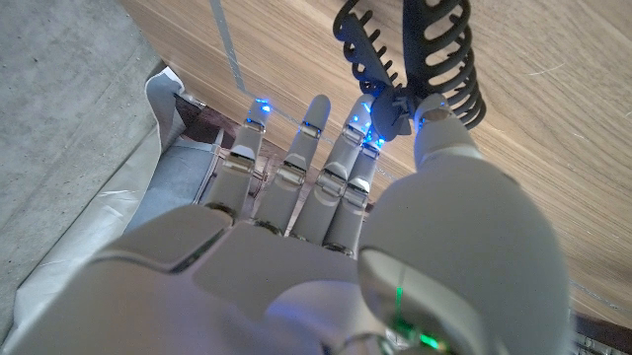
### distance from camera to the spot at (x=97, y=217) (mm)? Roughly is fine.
529 millimetres

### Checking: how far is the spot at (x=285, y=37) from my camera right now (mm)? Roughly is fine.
266 millimetres

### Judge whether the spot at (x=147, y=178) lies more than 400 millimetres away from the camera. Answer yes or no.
Yes

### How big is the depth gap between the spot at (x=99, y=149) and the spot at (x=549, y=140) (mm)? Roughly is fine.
281 millimetres

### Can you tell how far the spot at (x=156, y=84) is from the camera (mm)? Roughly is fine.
552 millimetres

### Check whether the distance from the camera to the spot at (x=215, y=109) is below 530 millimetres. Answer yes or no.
No

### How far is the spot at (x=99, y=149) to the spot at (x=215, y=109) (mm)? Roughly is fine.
288 millimetres

